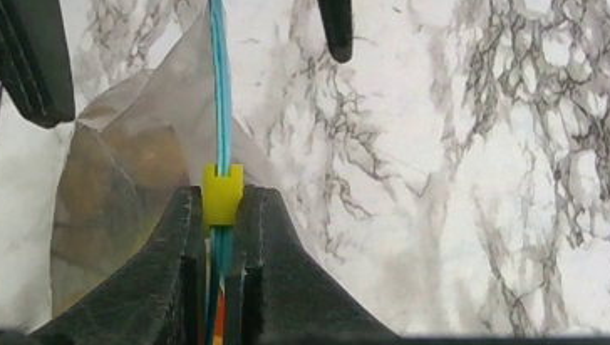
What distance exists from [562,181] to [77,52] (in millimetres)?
308

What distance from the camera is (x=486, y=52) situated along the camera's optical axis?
484mm

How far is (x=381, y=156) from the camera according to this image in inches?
17.41

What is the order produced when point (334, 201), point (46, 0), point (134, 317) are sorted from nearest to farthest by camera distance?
1. point (134, 317)
2. point (46, 0)
3. point (334, 201)

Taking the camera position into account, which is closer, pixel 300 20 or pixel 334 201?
pixel 334 201

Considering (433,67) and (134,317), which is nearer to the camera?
(134,317)

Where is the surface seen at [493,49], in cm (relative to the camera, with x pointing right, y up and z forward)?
(12.5, 8.3, 48.6)

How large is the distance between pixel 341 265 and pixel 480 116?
0.137 m

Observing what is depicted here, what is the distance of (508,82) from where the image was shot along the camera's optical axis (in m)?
0.481

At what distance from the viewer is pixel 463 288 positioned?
43.1 cm

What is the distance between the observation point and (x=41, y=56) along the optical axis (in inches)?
5.09

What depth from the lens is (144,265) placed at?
99 mm

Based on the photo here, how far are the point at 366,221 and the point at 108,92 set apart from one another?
6.47 inches

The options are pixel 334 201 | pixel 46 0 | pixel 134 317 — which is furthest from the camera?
pixel 334 201

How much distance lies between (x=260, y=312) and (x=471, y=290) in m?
0.367

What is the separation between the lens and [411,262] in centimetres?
42.8

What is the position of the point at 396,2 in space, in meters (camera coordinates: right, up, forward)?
(0.060, 0.113, 0.477)

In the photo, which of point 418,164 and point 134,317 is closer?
point 134,317

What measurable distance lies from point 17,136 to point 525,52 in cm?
32.8

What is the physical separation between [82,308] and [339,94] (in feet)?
1.215

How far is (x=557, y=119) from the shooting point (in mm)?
482

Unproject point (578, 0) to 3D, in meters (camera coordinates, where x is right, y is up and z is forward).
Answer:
(0.194, 0.122, 0.517)

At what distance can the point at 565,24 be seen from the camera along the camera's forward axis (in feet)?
1.666
